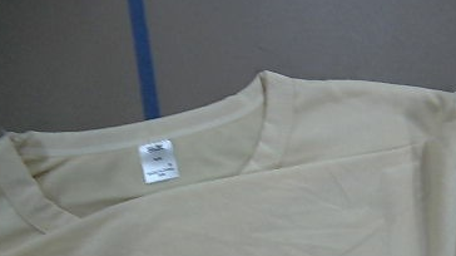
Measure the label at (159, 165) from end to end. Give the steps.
True size ≈ 2.5 cm
Endpoints: (154, 142), (162, 179)
Size in pixels = √((162 - 154)² + (179 - 142)²) = 38 px
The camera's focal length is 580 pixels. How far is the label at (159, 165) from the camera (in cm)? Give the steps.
Distance = focal length · true size / size in pixels = 580 · 2.5 / 38 = 38.2 cm
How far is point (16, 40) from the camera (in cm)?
38.4
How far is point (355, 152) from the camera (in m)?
0.389
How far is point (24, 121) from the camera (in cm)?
37.3
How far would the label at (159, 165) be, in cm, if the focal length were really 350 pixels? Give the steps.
Distance = focal length · true size / size in pixels = 350 · 2.5 / 38 = 23.0 cm
